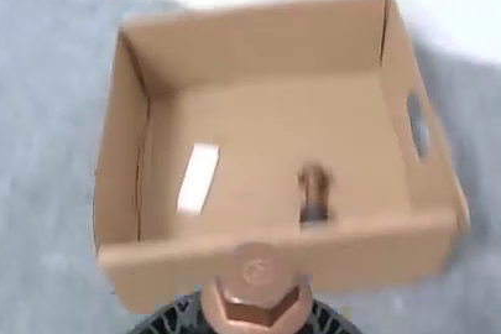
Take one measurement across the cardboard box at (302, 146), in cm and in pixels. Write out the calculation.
Actual size ≈ 19.9 cm
Edge pixels: (97, 170), (441, 131)
Apparent size = √((441 - 97)² + (170 - 131)²) = 346 px
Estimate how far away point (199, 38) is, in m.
0.395
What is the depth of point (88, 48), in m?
0.471
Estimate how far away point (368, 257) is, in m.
0.302
